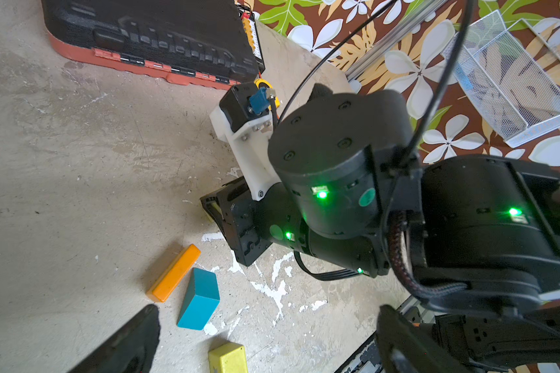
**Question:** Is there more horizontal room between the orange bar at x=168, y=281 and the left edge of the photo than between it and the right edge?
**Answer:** no

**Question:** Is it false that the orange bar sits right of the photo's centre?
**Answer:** yes

